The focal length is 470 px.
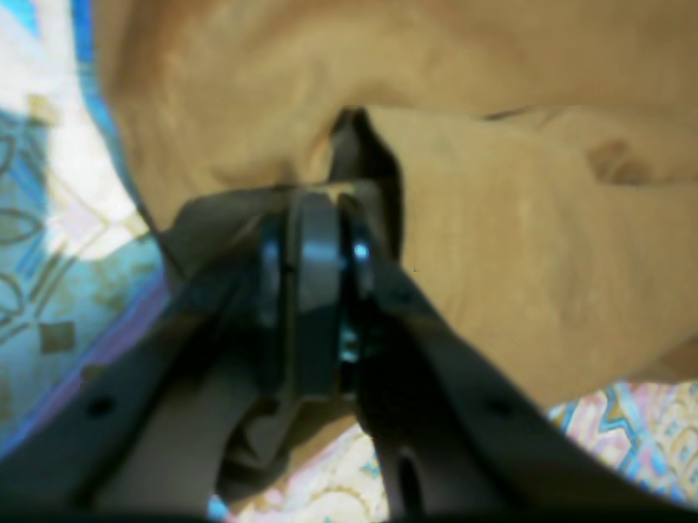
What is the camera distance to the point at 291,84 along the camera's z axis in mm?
124

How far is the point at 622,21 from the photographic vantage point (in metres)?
0.19

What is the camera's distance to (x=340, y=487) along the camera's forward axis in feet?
0.54

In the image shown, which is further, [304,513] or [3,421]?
[304,513]

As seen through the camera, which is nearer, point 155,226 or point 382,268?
point 382,268

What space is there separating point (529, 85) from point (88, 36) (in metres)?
0.14

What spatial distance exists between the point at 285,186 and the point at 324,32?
0.145 ft

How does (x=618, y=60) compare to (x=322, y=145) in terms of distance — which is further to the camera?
(x=618, y=60)

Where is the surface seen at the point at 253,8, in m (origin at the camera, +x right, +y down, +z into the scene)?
(-0.024, -0.063, 0.114)

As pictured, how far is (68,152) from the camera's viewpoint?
0.11 m

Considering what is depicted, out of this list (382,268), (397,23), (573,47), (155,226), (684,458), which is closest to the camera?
(382,268)

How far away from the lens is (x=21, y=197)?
0.10m

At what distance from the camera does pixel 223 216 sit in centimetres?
11.2

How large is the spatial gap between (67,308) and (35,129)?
0.141 ft

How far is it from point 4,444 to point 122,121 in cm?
8.2

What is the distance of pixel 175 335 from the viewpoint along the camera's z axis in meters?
0.07

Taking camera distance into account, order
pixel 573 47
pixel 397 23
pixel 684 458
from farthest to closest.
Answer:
pixel 684 458 → pixel 573 47 → pixel 397 23

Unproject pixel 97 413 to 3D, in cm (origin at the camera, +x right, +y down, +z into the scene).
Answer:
(-3.4, 2.1, 6.1)

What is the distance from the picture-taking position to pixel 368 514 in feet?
0.57

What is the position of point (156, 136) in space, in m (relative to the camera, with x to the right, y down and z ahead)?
(-0.046, -0.030, 0.109)

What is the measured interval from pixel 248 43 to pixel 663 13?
0.18m

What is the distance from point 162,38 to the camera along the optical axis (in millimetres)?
105

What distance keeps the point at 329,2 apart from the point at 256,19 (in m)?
0.02
